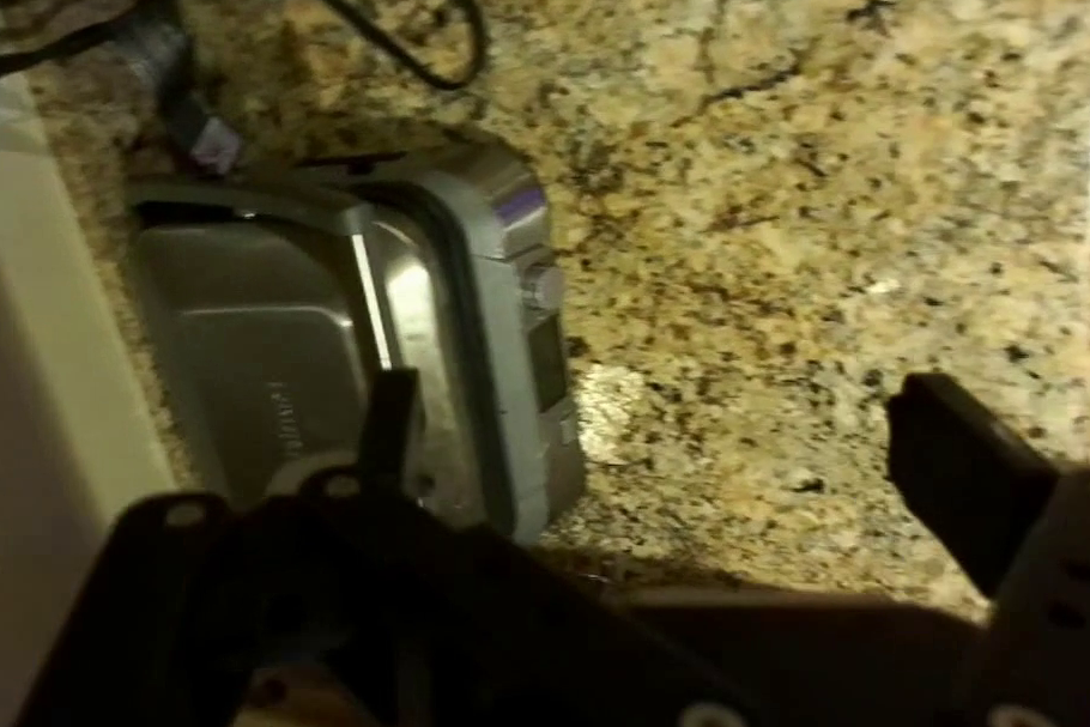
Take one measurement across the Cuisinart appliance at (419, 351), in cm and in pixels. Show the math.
Physical span ≈ 26.9 cm
Opposite edges: (168, 378), (561, 336)
Span in pixels = √((561 - 168)² + (378 - 336)²) = 395 px
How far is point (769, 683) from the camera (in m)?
0.085
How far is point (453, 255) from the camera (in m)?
0.541
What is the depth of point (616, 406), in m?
0.656
